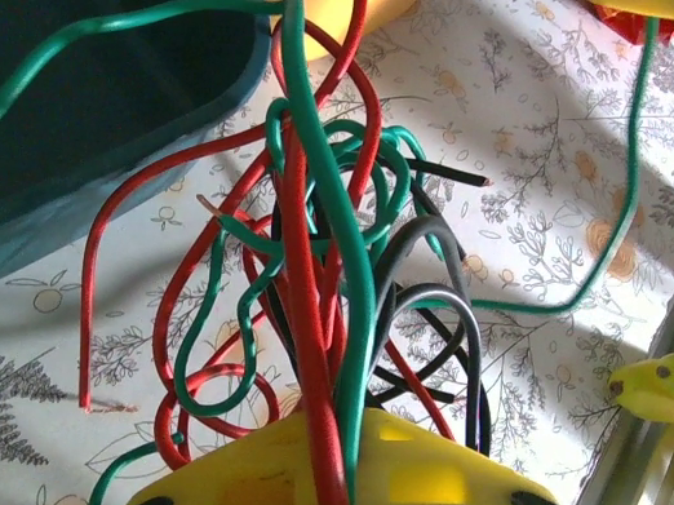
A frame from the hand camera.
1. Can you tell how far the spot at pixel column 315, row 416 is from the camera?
Roughly 6cm
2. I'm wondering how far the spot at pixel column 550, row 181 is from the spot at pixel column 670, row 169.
Roughly 13cm
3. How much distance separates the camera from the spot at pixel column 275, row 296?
Roughly 13cm
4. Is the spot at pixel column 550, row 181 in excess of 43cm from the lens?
No
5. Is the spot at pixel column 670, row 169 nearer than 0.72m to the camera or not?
Yes
